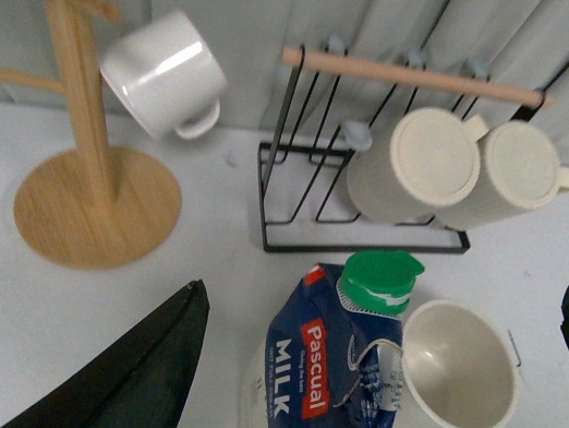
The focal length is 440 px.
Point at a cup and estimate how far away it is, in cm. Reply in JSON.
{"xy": [161, 71], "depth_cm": 28.6}
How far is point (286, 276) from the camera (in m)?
0.402
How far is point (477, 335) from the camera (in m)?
0.340
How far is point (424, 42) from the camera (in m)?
0.407
